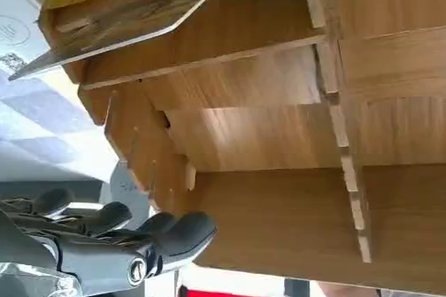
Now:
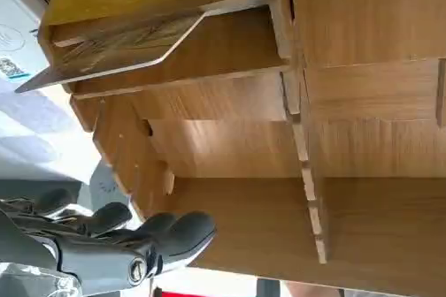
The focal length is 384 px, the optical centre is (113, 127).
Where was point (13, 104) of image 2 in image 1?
[32, 106]
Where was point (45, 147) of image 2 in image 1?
[65, 147]
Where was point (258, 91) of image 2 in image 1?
[286, 70]
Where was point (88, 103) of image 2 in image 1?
[98, 94]
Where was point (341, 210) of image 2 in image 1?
[384, 202]
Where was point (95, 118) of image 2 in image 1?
[106, 109]
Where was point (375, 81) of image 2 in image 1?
[425, 52]
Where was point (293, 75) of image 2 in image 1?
[328, 47]
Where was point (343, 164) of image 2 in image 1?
[385, 151]
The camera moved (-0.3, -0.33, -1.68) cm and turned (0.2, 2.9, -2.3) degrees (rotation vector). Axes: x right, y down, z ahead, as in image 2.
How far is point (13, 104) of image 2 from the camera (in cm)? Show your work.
Match in image 1: (32, 106)
Lens distortion: small
Without the rotation = (32, 106) rotated by (-0.2, -2.9, 2.3) degrees = (12, 103)
Disparity in x = 12 − 13 = -1 px, too small to triangulate
Estimated depth ≈ 241.2 cm
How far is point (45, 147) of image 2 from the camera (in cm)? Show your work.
Match in image 1: (65, 147)
Lens distortion: small
Without the rotation = (65, 147) rotated by (-0.2, -2.9, 2.3) degrees = (44, 146)
Disparity in x = 44 − 45 = -1 px, too small to triangulate
Estimated depth ≈ 302.3 cm
